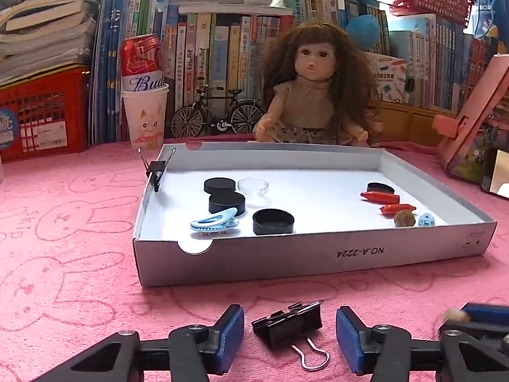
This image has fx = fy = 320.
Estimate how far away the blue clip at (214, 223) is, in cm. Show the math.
Physical size: about 3.2 cm
Opposite edges: (195, 230), (234, 217)
Size in the image = sqrt((234 - 195)^2 + (230 - 217)^2) = 41 px
Depth = focal length * physical size / size in the image = 320 * 3.2 / 41 = 25.0 cm
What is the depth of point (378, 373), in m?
0.074
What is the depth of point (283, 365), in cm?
15.2
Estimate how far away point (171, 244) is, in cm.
17.4
